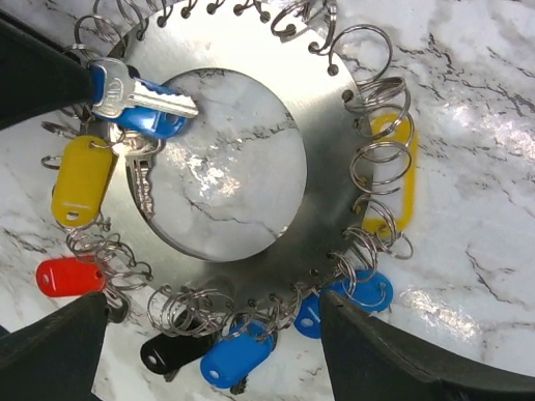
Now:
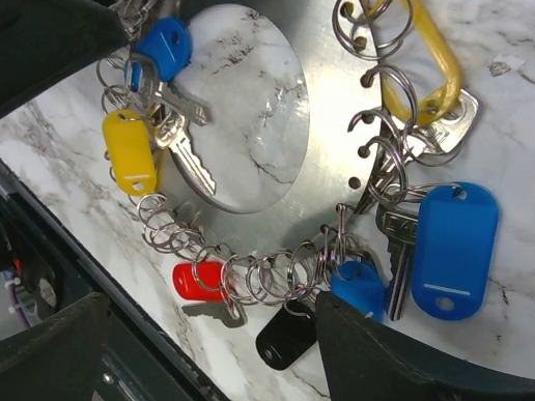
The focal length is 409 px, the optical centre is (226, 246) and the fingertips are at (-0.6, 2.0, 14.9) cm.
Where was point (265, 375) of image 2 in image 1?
[181, 395]
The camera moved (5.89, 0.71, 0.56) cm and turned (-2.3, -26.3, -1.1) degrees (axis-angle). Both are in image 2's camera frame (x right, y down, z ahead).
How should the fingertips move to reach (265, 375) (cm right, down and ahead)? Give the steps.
In image 1: (181, 395)
Lens distortion: small
Corrected for the turn = (181, 395) rotated by (2.3, 26.3, 1.1) degrees = (371, 385)
Shift in x = 371 − 265 = 106 px
Pixels from centre = 371 − 226 = 145 px
Depth = (focal length × move right − pixels from centre × move ahead) / shift = (409 × 5.89 − 145 × 0.56) / 106 = (2409.01 − 81.2) / 106 = 2327.81 / 106 = 22.0 cm
Right of the camera = (x − centre x) × depth / focal length = (265 − 226) × 22.0 / 409 = 2.1 cm
Down from the camera = (y − centre y) × depth / focal length = (375 − 246) × 22.0 / 409 = 6.9 cm
From the fingertips = (right, down, depth) − fingertips = (2.1, 6.9, 22.0) − (-0.6, 2.0, 14.9) = (2.7, 4.9, 7.1) cm
Between the fingers? no
